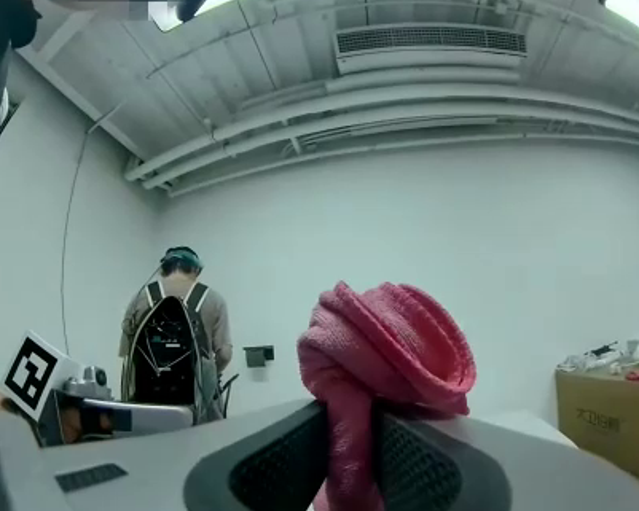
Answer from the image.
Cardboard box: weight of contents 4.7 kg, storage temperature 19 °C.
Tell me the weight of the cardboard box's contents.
4.7 kg
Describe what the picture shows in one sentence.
A dark gripper holds a twisted pink cloth in a white-walled room with pipes along the ceiling, while a person wearing an open backpack stands facing away and a cardboard box sits on the right.
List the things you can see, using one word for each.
Cloth, gripper, person, backpack, marker, box, pipes, vent, wall, ceiling
Is the pink cloth near (378, 362) less than 0.2 ft away from where the picture was taken?
no
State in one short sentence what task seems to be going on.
A gripper is holding up a bunched pink cloth, perhaps to move or fold it.
